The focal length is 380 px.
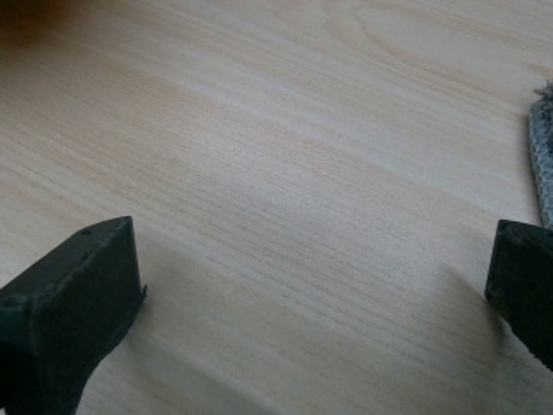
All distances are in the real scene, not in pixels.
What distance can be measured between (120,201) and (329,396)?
0.079 m

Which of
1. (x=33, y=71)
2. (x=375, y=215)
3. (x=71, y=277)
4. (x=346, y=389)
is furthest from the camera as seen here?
(x=33, y=71)

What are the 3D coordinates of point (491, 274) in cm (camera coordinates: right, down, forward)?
(5.0, 1.6, 8.7)

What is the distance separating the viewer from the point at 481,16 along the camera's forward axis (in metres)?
0.155

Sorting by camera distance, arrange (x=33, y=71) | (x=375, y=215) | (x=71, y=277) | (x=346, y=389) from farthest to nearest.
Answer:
(x=33, y=71), (x=375, y=215), (x=346, y=389), (x=71, y=277)

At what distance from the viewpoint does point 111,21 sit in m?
0.150

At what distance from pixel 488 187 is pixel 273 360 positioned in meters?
0.084

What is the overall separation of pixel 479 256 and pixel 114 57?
0.142 meters

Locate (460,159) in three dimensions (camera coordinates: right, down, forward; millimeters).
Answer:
(60, -15, 121)

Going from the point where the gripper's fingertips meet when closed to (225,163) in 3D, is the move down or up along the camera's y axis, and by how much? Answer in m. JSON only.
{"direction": "up", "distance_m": 0.023}

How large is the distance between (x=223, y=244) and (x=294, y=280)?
0.023m

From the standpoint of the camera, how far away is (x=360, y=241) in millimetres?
108

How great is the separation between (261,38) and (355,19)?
0.040m

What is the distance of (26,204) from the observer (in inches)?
4.38

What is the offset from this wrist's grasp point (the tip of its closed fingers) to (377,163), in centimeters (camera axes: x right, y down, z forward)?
(2.3, -2.3, 0.8)

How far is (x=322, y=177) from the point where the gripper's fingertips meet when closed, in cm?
1.9

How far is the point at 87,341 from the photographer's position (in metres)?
0.066

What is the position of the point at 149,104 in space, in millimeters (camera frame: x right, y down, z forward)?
(-44, -36, 130)

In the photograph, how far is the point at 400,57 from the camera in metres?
0.143

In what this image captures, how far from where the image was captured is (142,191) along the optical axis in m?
0.114

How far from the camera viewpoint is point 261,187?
0.379ft

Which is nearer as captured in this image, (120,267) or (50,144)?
(120,267)

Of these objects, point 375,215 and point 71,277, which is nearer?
point 71,277

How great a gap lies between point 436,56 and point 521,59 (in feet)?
0.108

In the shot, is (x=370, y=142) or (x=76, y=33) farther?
(x=76, y=33)

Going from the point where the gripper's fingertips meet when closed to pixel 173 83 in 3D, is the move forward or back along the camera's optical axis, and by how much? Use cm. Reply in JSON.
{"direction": "forward", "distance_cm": 2.2}

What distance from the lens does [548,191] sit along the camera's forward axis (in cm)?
10.8
